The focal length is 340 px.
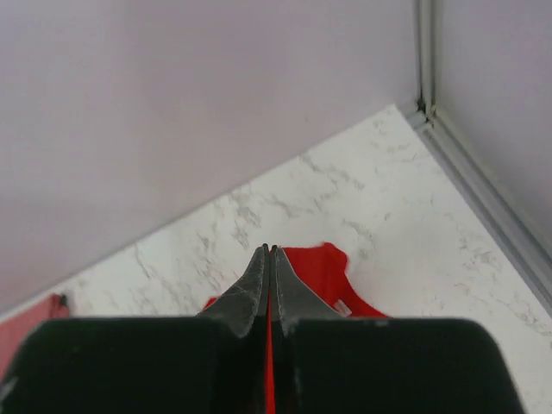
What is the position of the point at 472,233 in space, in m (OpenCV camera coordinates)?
(0.292, 0.038, 0.494)

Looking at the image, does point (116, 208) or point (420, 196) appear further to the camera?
point (116, 208)

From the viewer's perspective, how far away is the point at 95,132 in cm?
49.7

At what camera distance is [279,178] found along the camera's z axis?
0.672 metres

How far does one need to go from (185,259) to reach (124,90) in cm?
35.0

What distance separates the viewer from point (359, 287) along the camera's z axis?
0.528 m

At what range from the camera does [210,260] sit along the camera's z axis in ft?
2.163

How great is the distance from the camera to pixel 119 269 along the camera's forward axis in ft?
2.452

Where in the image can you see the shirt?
(323, 267)

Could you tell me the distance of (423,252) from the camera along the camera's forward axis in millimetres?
511

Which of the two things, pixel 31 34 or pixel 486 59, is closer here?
pixel 31 34

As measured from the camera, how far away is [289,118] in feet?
1.933

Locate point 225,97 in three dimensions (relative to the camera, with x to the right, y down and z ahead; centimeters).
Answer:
(-7.5, -16.8, 51.5)

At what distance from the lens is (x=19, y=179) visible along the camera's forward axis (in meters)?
0.525

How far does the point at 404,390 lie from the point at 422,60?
2.051 feet

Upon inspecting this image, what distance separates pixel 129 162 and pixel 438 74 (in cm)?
53.8

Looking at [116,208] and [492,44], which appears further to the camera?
[116,208]

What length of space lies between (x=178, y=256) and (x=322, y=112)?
15.89 inches
